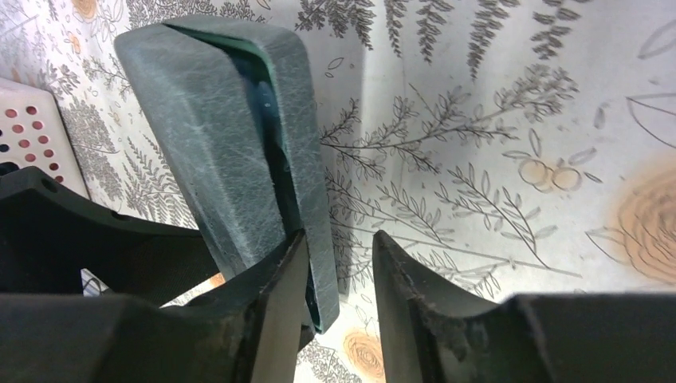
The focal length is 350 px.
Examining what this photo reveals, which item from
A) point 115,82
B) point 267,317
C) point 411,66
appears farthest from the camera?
point 115,82

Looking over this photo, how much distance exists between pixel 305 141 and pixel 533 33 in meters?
0.08

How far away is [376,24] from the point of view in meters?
0.14

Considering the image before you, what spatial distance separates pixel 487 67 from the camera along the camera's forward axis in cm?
11.9

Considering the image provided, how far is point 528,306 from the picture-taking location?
0.107ft

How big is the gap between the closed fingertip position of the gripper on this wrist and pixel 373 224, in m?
0.03

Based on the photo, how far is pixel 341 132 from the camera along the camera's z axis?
0.16 m

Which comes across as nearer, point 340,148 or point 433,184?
point 433,184

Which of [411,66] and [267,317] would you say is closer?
[267,317]

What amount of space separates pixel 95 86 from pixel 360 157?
26.3 cm

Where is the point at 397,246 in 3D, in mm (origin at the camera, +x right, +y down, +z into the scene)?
(19, 17, 119)

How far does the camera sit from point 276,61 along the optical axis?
108 mm

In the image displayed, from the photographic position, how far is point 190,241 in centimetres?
18.8

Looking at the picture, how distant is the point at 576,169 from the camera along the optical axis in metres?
0.12

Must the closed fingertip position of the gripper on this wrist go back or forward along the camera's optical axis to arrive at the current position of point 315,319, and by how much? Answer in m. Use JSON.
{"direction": "forward", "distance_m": 0.041}

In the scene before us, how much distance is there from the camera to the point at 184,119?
10.3 cm

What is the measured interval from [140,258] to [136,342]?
165 millimetres

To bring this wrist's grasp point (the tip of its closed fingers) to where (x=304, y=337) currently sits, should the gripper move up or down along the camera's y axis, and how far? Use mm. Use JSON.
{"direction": "down", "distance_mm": 59}

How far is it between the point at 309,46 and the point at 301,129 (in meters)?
0.06

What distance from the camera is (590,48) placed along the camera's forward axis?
102mm

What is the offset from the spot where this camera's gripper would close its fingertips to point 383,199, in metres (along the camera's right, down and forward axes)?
(0.021, -0.017, 0.015)

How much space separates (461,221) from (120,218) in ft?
0.54

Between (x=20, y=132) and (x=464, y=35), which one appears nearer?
(x=464, y=35)

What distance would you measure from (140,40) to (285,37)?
5.3cm

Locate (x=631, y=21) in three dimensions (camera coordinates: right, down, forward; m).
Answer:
(0.081, -0.048, 0.095)

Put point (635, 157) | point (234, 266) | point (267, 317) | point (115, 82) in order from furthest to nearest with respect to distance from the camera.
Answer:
1. point (115, 82)
2. point (234, 266)
3. point (635, 157)
4. point (267, 317)

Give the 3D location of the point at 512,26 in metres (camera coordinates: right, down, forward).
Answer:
(0.055, -0.055, 0.110)
